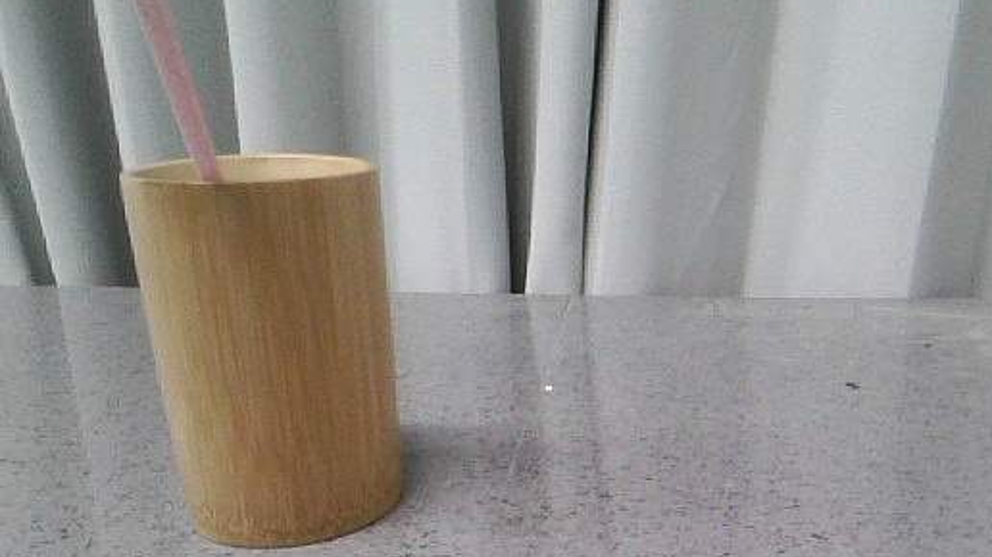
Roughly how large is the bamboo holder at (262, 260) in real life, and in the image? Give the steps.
Real span ~ 14.7 cm
Edge pixels: (248, 156), (282, 544)
Span in the image = sqrt((282 - 248)**2 + (544 - 156)**2) = 389 px
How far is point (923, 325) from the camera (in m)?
0.614
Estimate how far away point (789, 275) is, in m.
0.705
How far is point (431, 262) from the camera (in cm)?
68.9
